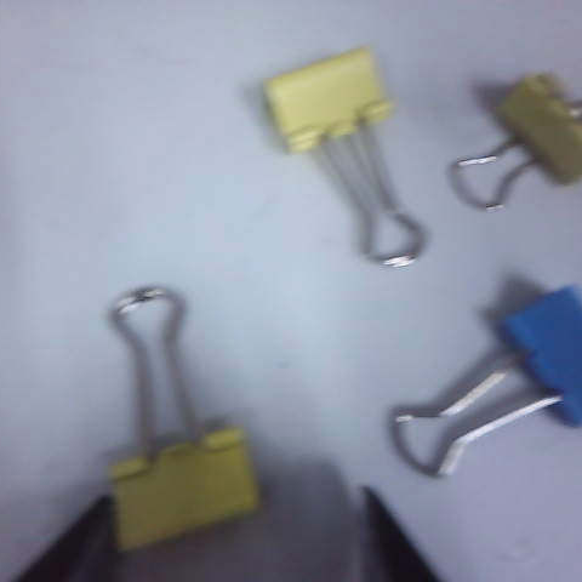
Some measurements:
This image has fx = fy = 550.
1. Straight-line distance from the fingertips of the gripper to the yellow binder clip @ (326,103): greater than 30 millimeters? (Y/N)
Y
2. Which direction in the image, down or up, should the yellow binder clip @ (326,103) be moved toward the blue binder clip @ (566,351)?
Down
3. Is moving the gripper left a move toward the blue binder clip @ (566,351)? (Y/N)
N
4. Would the gripper fingertips overshoot the blue binder clip @ (566,351) given a forward move of 50 millimeters? (Y/N)
Y
